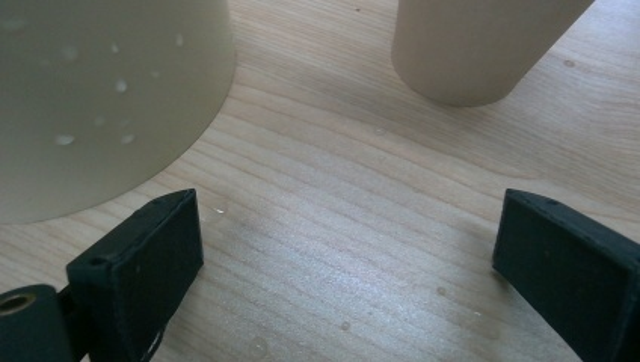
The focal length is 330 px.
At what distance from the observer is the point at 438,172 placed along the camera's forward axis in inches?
4.53

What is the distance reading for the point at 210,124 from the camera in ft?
0.407

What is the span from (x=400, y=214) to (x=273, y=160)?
0.048 meters

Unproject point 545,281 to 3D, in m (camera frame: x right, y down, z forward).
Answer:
(0.050, 0.022, 0.072)

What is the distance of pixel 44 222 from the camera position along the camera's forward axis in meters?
0.106

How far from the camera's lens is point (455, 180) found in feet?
0.373

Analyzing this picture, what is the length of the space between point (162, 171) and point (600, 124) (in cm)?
16.4

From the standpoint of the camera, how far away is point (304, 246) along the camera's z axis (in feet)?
0.338

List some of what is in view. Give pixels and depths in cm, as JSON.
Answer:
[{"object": "bowl", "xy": [97, 91], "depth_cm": 7.8}, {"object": "cup", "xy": [476, 46], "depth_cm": 10.1}]

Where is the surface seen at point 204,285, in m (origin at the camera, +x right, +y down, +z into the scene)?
(-0.034, 0.031, 0.098)

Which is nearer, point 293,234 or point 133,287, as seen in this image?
point 133,287

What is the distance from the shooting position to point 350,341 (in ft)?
0.298

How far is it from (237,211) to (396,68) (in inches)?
3.42

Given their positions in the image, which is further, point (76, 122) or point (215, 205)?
point (215, 205)

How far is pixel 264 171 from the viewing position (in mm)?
115

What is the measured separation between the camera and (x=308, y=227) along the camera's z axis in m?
0.106

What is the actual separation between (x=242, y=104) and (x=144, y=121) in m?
0.042
